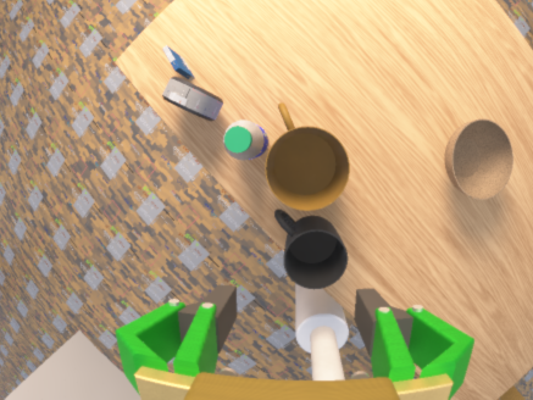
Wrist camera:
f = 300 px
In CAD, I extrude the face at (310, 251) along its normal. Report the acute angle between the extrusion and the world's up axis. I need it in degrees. 0 deg
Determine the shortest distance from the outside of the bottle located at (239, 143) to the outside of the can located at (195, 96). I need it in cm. 3.2 centimetres
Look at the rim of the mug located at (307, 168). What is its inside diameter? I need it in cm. 9.7 centimetres
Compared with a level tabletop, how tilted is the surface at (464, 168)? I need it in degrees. 0 deg
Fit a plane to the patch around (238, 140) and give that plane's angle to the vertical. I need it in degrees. 90 deg
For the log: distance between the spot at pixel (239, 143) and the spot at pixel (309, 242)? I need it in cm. 20.6 centimetres
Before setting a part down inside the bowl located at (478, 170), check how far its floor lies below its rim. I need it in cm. 5.6 centimetres
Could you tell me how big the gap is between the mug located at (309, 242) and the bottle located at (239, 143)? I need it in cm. 7.6 centimetres
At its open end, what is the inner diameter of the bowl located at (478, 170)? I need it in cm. 11.7 centimetres
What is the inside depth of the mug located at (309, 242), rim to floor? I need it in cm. 8.4 centimetres
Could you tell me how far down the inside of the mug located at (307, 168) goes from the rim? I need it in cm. 9.5 centimetres
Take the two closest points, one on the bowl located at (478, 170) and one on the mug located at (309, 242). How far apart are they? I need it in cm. 18.5 centimetres
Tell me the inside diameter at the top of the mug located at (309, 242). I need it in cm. 7.9 centimetres
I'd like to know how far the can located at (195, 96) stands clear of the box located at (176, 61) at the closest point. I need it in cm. 0.6 centimetres
